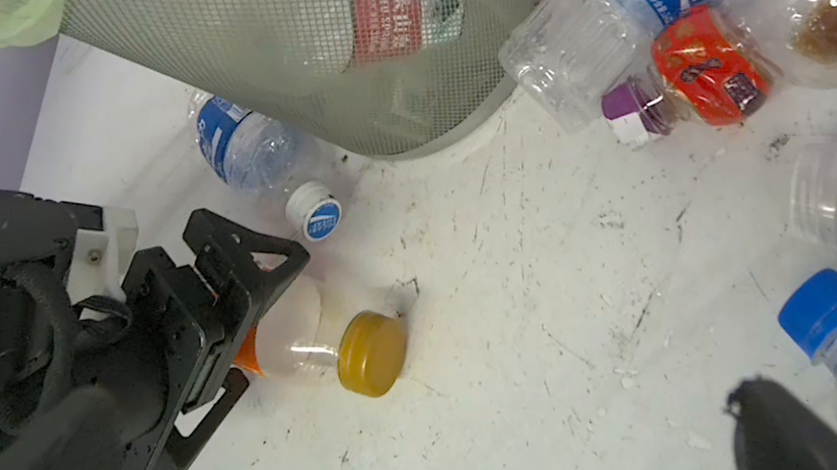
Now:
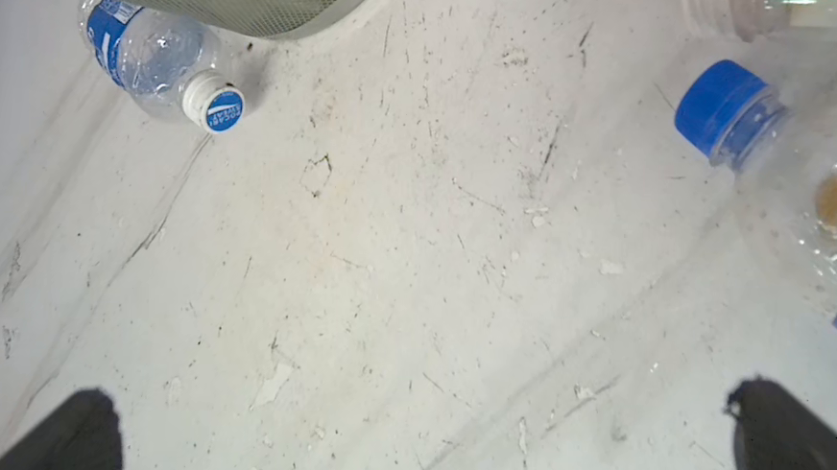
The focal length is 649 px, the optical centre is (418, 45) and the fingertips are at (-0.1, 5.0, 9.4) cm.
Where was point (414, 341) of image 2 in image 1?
out of view
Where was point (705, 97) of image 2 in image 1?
[811, 301]
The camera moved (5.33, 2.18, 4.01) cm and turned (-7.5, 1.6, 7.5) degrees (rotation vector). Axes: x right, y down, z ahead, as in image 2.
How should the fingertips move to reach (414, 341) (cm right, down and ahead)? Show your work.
In image 1: out of view, so can't triangulate
Estimated depth ≈ 31.0 cm
Right of the camera ≈ -0.2 cm
Down from the camera ≈ 13.3 cm
Offset = (right, down, depth) − fingertips = (-0.2, 13.3, 31.0) − (-0.1, 5.0, 9.4) = (-0.1, 8.3, 21.6) cm
Would closing now pinch that exact spot? no
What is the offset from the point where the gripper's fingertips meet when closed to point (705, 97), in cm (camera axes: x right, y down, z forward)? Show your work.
In image 1: (811, 301)
Lens distortion: small
With the camera's turn undone = (811, 301) rotated by (7.5, -1.6, -7.5) degrees = (796, 155)
Parallax in x = 796 − 705 = 91 px
Pixels from centre = 796 − 418 = 378 px
Depth = (focal length × move right − pixels from centre × move ahead) ÷ parallax = (649 × 5.33 − 378 × 4.01) ÷ 91 = (3459.17 − 1515.78) ÷ 91 = 1943.39 ÷ 91 = 21.4 cm
Right of the camera = (x − centre x) × depth ÷ focal length = (705 − 418) × 21.4 ÷ 649 = 9.5 cm
Down from the camera = (y − centre y) × depth ÷ focal length = (97 − 45) × 21.4 ÷ 649 = 1.7 cm
Offset = (right, down, depth) − fingertips = (9.5, 1.7, 21.4) − (-0.1, 5.0, 9.4) = (9.6, -3.3, 12.0) cm
Would closing now pinch that exact spot? no
